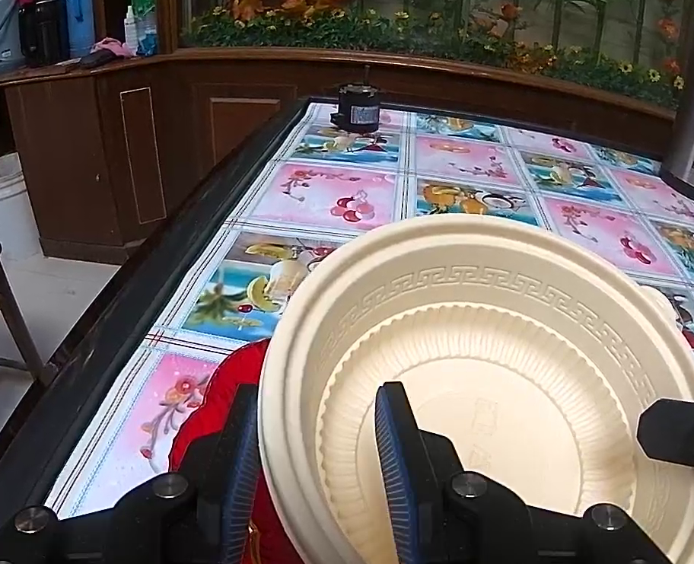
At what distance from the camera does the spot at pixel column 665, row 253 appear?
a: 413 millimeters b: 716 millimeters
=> a: 413 millimeters
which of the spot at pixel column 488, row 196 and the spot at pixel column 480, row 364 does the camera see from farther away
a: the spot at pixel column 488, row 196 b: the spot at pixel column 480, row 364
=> a: the spot at pixel column 488, row 196
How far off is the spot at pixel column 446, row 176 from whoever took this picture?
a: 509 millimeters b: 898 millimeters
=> a: 509 millimeters
